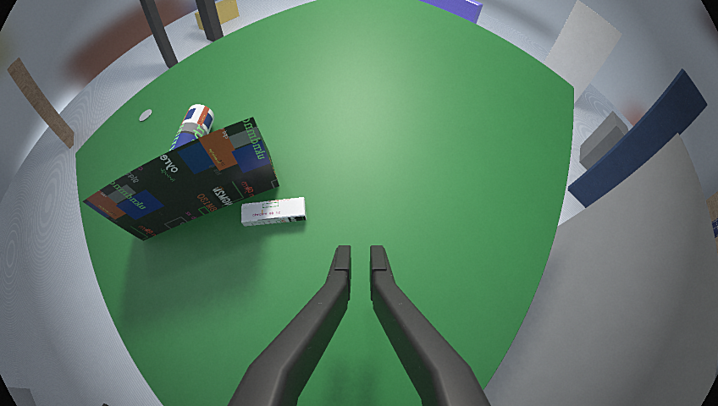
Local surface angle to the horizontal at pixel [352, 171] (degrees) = 0
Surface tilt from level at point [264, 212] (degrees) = 0
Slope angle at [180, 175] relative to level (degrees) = 90
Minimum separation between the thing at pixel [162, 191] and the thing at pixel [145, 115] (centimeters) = 15.0
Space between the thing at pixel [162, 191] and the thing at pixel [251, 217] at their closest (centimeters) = 1.0
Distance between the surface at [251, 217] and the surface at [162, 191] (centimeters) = 7.3
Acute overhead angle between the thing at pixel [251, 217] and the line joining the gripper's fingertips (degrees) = 9
